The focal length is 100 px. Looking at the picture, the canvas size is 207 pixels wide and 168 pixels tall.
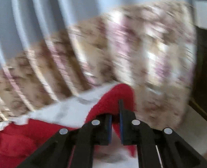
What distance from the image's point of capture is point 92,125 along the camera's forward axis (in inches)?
3.16

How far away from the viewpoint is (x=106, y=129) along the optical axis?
0.261 feet

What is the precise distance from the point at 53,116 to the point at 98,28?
0.412 metres

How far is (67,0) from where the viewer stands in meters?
0.282

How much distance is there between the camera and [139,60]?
35.6 centimetres

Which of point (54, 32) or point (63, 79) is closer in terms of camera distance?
point (54, 32)

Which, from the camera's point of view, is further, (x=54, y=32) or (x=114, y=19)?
(x=54, y=32)

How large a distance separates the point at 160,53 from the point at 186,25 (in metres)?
0.157

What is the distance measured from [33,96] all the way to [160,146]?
59.7cm

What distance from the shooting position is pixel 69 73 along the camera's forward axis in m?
0.441

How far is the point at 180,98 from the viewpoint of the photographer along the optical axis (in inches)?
15.45

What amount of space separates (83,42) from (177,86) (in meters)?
0.440

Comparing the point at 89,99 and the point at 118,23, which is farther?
the point at 89,99

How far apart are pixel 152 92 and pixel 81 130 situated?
1.355ft

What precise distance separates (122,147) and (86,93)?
259mm

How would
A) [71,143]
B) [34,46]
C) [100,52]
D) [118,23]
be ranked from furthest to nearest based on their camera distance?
[100,52] → [34,46] → [118,23] → [71,143]

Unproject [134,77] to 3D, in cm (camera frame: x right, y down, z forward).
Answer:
(11.3, -2.4, 37.3)

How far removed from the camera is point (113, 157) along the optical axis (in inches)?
7.31

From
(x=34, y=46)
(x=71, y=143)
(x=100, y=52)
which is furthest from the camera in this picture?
(x=100, y=52)

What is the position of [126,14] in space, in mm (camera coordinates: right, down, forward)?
(69, -217, 269)

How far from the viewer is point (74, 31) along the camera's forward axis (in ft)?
1.163

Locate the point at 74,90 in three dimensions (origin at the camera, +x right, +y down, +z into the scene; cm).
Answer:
(-13.7, 3.1, 48.6)

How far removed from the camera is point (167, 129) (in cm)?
6.4
